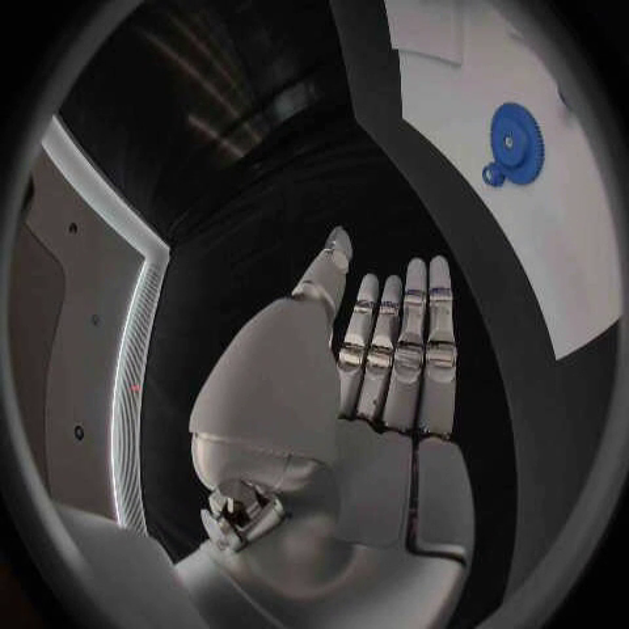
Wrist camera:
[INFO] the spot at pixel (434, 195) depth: 242 mm
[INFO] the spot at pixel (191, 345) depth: 964 mm
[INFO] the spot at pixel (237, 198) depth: 1255 mm
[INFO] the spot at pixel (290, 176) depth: 1089 mm
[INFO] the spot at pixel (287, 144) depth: 1098 mm
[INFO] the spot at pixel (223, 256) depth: 1088 mm
